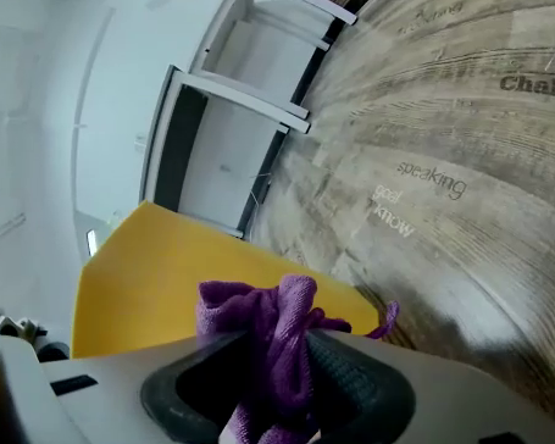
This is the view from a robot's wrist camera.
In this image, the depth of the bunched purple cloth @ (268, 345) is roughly 9 cm.
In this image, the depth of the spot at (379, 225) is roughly 26 cm.
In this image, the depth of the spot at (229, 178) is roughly 170 cm.
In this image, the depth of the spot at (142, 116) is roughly 132 cm.
